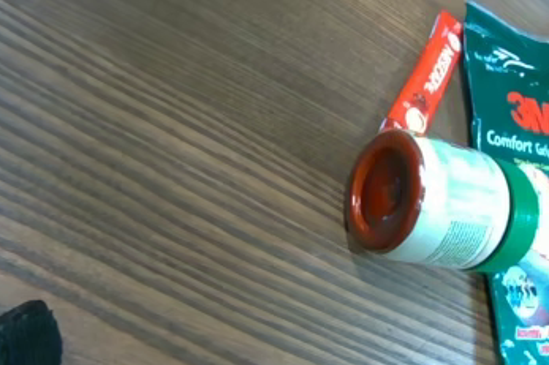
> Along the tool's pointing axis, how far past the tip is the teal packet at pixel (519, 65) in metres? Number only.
0.315
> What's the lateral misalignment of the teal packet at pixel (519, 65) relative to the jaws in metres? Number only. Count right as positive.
+0.150
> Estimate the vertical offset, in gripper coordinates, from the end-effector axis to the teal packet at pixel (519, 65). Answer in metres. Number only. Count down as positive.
+0.046
